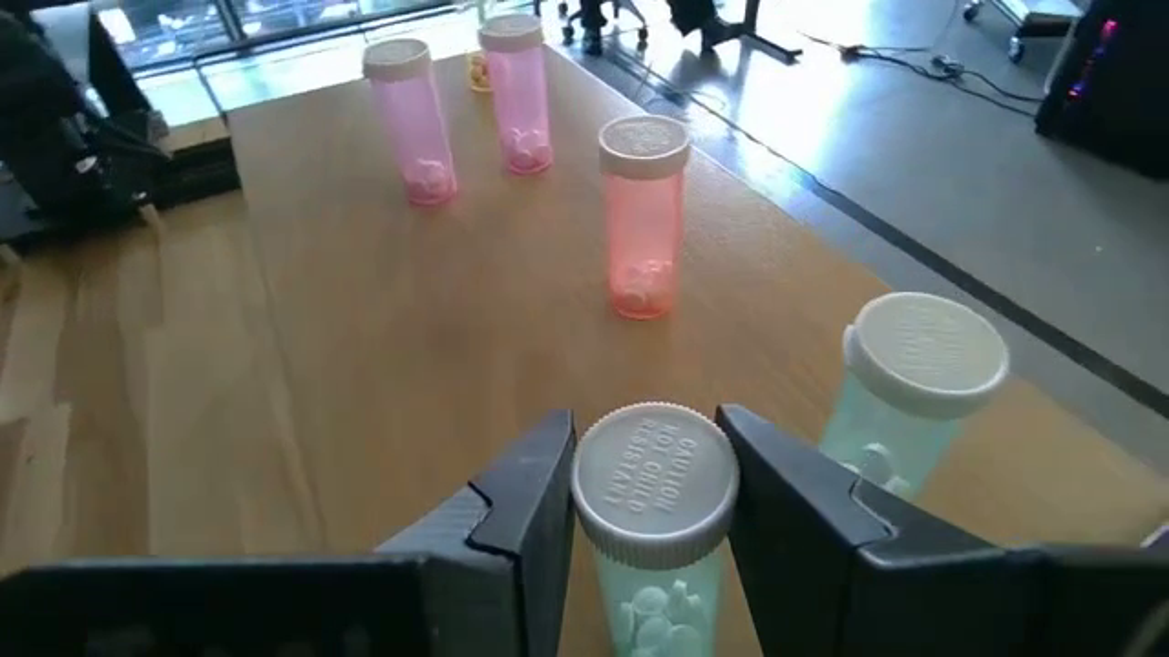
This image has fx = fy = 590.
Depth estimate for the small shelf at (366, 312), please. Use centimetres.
21.0 cm
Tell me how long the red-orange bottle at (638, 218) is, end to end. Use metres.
0.065 m
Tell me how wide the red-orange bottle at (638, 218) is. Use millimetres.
22 mm
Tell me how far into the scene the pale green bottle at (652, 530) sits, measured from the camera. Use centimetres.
8.2 cm
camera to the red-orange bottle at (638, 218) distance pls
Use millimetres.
174 mm
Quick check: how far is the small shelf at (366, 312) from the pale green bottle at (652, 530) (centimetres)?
16.0 cm
